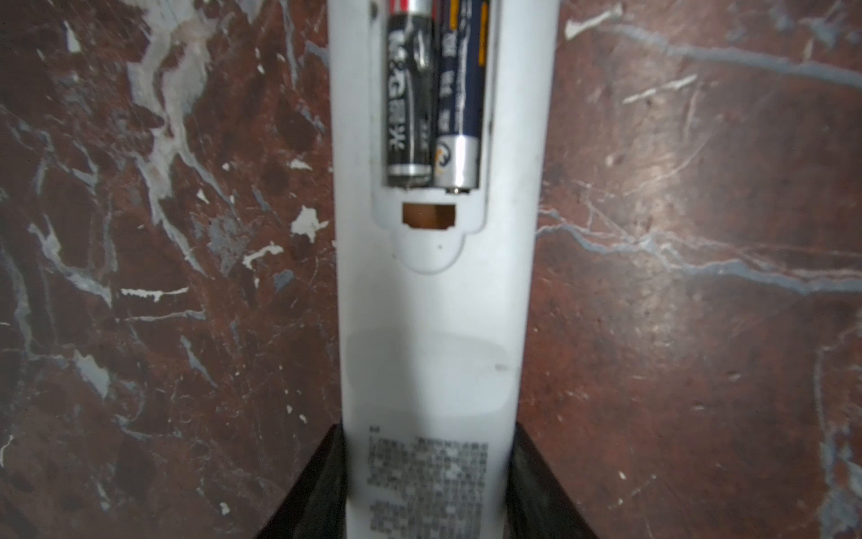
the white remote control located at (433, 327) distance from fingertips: 0.044 m
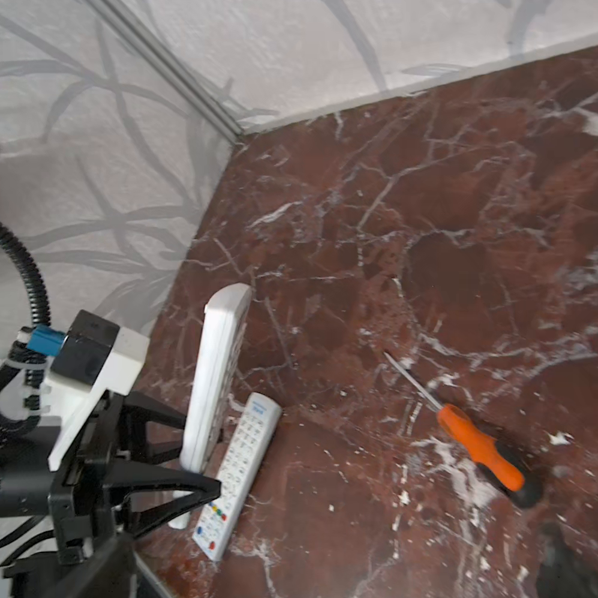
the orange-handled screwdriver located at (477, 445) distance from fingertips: 0.274 m
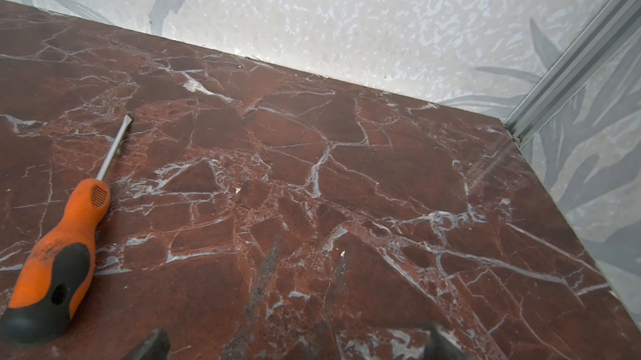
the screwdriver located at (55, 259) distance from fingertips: 0.138 m
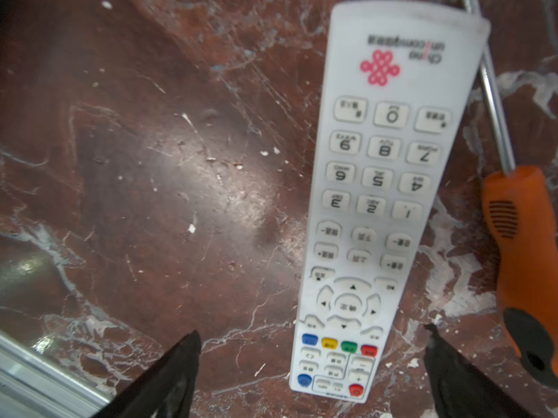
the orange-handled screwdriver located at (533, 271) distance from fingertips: 0.098 m
